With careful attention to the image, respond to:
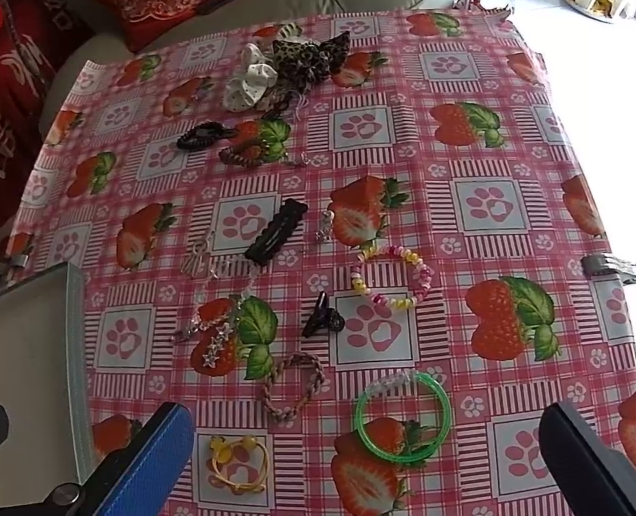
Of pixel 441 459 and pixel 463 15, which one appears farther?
pixel 463 15

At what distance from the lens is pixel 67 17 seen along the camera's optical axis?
1222 mm

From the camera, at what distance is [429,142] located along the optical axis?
1.447ft

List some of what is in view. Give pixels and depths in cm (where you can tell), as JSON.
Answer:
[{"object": "yellow hair tie", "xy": [241, 463]}, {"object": "pastel bead bracelet", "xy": [393, 277]}, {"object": "braided bracelet", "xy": [296, 385]}, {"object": "empty white tray", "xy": [23, 368], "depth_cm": 38.8}, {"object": "green bangle", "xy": [404, 418]}, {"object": "black hair clip", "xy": [276, 230], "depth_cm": 41.0}]

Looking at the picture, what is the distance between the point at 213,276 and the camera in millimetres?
401

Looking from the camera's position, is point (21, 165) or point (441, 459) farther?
point (21, 165)

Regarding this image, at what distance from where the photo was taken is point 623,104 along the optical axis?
118.7 centimetres

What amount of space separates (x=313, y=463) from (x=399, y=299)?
0.528 feet

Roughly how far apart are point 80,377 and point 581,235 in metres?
0.539

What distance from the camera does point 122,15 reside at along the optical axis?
36.09 inches

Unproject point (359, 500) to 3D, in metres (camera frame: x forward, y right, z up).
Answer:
(0.283, 0.028, -0.191)

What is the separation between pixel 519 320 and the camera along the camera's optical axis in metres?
0.329

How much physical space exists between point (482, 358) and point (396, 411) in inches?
3.39

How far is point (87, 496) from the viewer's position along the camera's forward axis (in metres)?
0.067

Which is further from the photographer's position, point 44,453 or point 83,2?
point 83,2

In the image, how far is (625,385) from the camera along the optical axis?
0.918ft

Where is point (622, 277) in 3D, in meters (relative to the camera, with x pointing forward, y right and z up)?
(0.334, 0.308, -0.014)

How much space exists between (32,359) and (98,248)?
0.159 meters
